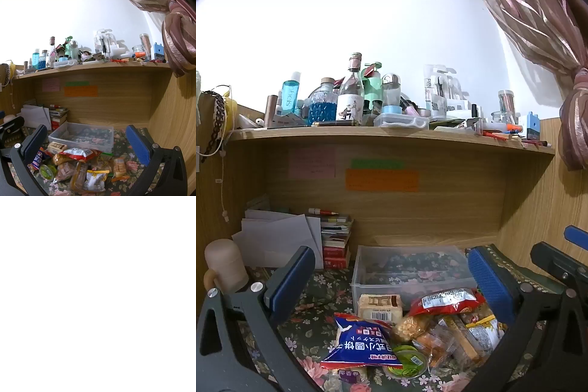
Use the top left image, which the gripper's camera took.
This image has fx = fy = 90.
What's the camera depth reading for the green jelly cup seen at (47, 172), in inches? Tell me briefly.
6.7 in or so.

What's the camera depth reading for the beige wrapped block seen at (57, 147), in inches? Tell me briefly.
11.4 in or so.

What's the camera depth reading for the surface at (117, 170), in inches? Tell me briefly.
8.3 in or so.

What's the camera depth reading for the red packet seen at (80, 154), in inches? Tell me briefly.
8.6 in or so.

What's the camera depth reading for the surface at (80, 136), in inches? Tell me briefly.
18.2 in or so.

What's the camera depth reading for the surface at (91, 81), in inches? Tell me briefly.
20.2 in or so.

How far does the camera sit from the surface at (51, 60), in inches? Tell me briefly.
Maybe 13.3 in.

